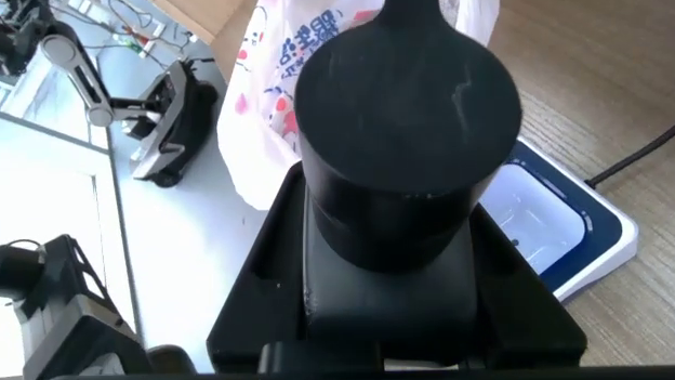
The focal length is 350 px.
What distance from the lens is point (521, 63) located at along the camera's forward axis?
310mm

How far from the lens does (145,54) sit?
2907 mm

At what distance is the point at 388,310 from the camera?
0.229 ft

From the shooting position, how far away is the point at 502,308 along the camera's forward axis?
0.242 ft

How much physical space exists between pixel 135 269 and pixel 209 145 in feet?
3.021

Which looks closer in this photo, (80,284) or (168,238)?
(80,284)

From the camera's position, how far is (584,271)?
0.187m

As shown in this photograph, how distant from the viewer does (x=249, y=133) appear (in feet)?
1.201

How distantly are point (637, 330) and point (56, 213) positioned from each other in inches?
126.80

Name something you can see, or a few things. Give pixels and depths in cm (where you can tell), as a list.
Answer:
- shopping bag [301,54]
- scanner [560,226]: 19.8 cm

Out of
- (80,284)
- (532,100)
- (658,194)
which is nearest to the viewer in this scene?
(658,194)

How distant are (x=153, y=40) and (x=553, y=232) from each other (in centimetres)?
333.2

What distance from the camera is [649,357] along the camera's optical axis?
0.694ft

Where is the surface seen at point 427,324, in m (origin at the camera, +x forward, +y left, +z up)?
(0.070, -0.018, -0.027)

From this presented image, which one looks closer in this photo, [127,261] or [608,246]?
[608,246]

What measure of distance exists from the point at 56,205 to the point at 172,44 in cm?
146.5

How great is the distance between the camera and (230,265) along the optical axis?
1617 mm

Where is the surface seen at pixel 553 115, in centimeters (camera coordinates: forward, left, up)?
(28.3, -17.4, 6.0)
